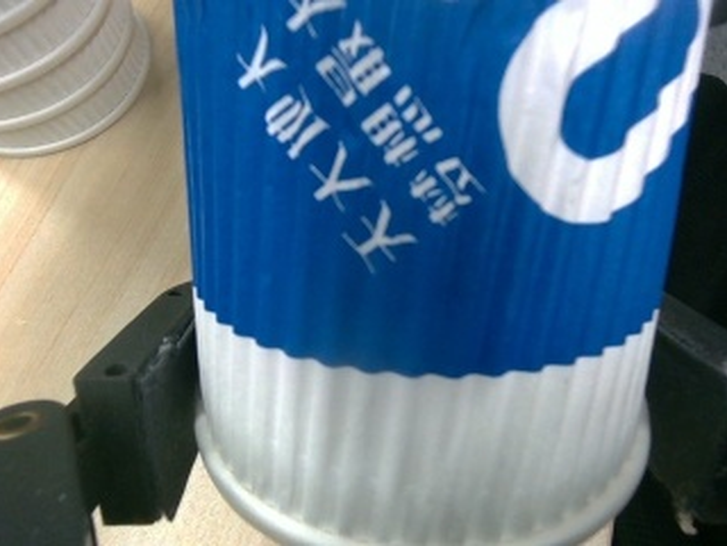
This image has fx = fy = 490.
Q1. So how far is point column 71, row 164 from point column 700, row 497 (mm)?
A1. Around 186 millimeters.

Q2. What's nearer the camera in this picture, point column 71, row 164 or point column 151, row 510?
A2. Point column 151, row 510 is nearer.

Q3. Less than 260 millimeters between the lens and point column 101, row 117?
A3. Yes

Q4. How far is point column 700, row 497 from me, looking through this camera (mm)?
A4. About 65 millimeters.

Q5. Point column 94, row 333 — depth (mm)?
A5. Close to 145 millimeters.

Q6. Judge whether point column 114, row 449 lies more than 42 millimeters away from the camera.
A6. Yes

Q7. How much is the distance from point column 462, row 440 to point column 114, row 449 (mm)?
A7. Approximately 45 millimeters.

